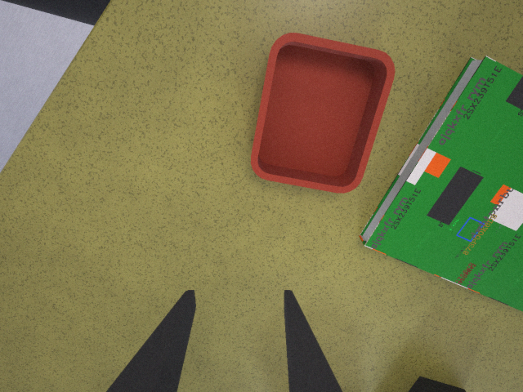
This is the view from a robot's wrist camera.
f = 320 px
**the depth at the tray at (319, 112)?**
Approximately 23.2 cm.

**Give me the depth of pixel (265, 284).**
Approximately 29.0 cm.

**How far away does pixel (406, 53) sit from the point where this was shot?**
Approximately 22.1 cm.

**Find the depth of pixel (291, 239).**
Approximately 27.3 cm.

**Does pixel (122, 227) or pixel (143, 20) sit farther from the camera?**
Pixel (122, 227).

